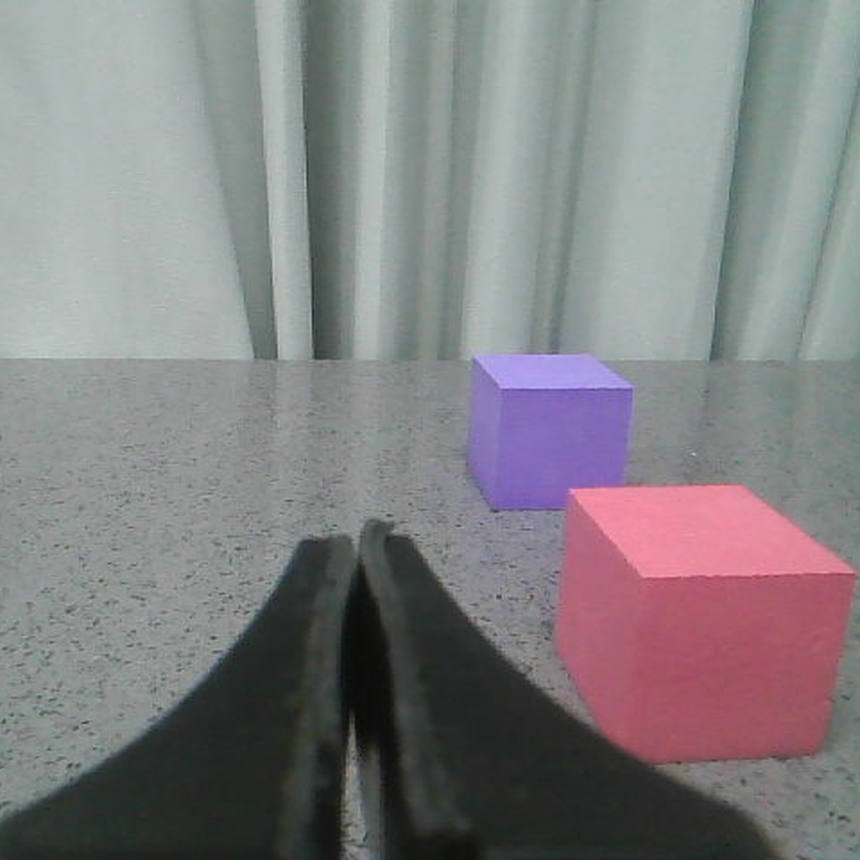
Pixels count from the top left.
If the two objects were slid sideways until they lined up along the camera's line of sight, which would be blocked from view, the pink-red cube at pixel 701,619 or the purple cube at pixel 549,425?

the purple cube

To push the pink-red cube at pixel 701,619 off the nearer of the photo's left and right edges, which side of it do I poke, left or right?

left

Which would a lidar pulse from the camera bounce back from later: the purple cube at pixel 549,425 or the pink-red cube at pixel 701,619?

the purple cube

